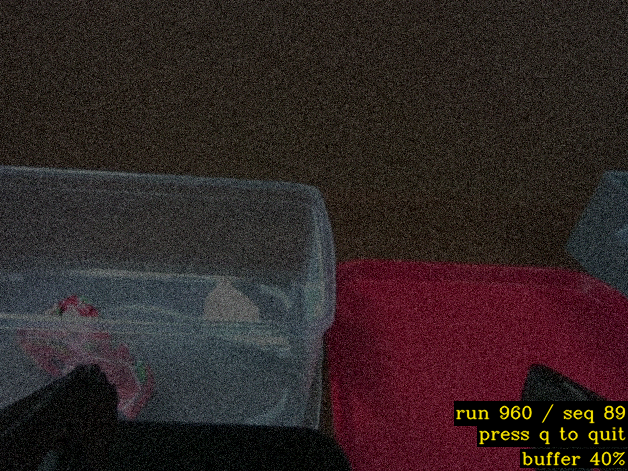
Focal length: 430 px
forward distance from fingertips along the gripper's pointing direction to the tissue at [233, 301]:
20 centimetres.
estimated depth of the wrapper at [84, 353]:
22 centimetres.
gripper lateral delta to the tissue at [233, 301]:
Left: 7 centimetres.
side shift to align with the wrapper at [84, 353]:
Left: 12 centimetres.
